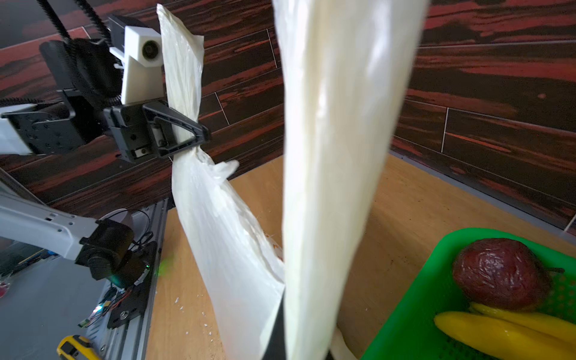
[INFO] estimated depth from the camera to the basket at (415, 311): 9.0 inches
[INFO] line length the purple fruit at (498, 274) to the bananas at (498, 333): 2.1 inches
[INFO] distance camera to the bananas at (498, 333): 7.6 inches
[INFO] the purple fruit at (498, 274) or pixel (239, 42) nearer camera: the purple fruit at (498, 274)
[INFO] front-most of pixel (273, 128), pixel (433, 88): pixel (433, 88)
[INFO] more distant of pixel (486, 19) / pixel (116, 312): pixel (116, 312)
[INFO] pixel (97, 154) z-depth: 24.0 inches
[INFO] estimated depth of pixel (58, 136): 10.5 inches
